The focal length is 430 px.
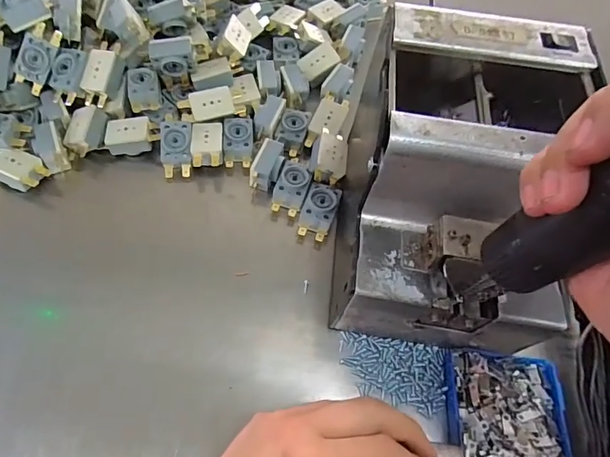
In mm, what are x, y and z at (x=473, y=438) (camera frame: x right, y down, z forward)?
(104, 131, 279)

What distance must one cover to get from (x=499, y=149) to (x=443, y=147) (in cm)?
2.8

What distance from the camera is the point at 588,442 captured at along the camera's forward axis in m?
0.276

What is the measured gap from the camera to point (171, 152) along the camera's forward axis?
0.361 metres

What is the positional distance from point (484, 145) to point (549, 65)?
0.284ft

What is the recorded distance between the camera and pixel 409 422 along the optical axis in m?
0.245

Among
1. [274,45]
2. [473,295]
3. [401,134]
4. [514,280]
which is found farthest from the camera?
[274,45]

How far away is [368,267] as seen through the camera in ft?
0.846

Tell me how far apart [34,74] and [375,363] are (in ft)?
1.223

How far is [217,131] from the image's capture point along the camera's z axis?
1.225 ft

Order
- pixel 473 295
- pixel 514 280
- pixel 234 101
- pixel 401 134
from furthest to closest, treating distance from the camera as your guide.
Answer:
1. pixel 234 101
2. pixel 473 295
3. pixel 401 134
4. pixel 514 280

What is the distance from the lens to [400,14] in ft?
0.902

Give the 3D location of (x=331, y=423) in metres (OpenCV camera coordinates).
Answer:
(0.013, 0.101, 0.224)

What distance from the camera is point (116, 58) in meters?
0.367

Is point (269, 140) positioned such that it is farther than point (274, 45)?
No

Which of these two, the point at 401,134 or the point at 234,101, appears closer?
the point at 401,134

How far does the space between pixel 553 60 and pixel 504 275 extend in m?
0.147

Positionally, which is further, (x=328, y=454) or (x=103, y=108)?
(x=103, y=108)

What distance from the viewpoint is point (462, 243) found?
0.803ft

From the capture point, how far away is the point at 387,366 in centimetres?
30.8

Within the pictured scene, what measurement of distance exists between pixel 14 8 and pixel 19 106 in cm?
8.0

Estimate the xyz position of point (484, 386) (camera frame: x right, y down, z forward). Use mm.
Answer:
(118, 105, 297)

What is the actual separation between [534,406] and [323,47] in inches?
13.87
